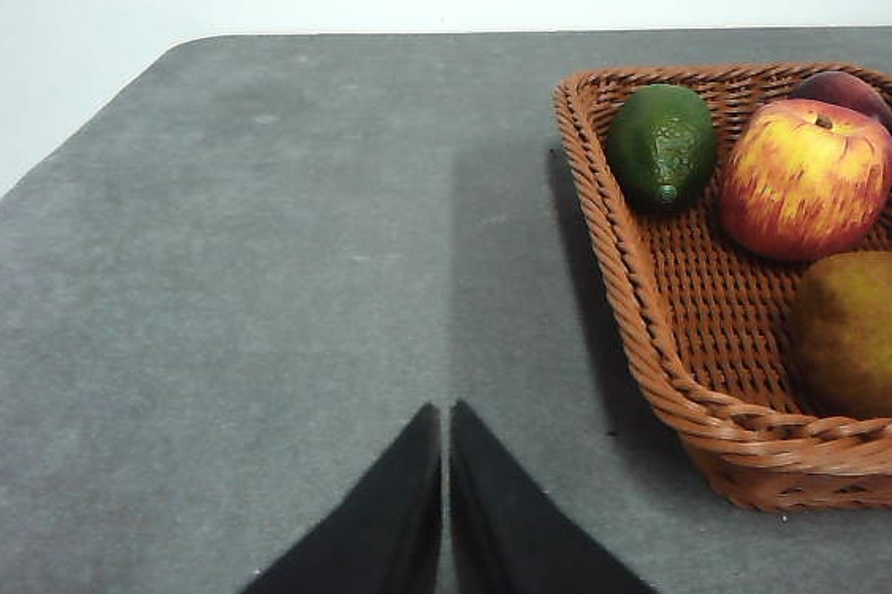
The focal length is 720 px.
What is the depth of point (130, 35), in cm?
69.6
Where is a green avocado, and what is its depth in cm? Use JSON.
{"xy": [661, 138], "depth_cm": 35.7}
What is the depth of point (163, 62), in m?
0.656
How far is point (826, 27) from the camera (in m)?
0.691
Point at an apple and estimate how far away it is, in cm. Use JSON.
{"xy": [805, 182], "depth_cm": 30.6}
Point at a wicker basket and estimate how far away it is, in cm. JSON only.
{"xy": [699, 304], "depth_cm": 32.0}
